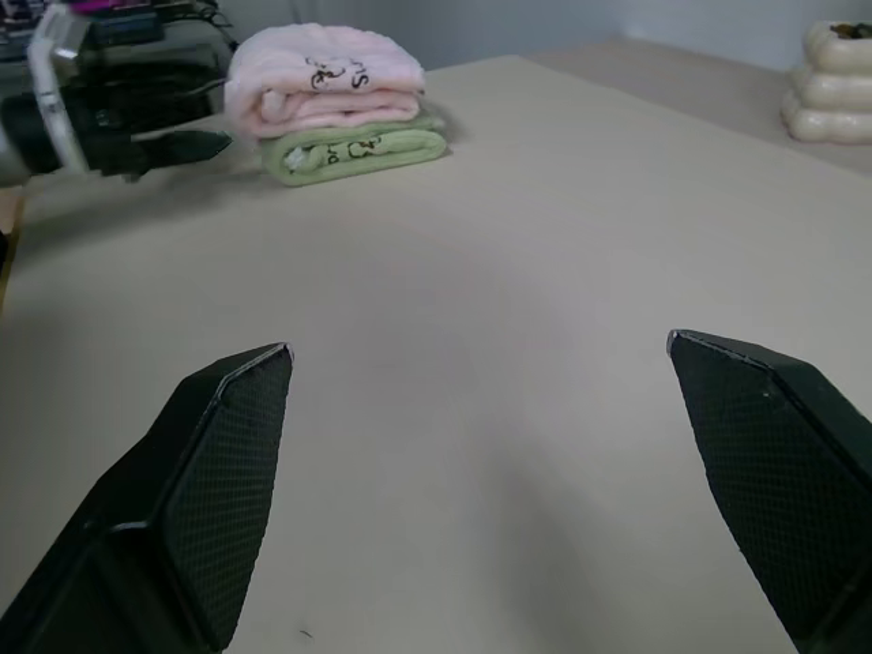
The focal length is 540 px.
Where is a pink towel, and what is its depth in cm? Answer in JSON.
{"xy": [297, 78], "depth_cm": 41.4}
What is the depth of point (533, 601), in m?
0.167
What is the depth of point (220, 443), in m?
0.068
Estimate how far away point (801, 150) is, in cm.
44.6
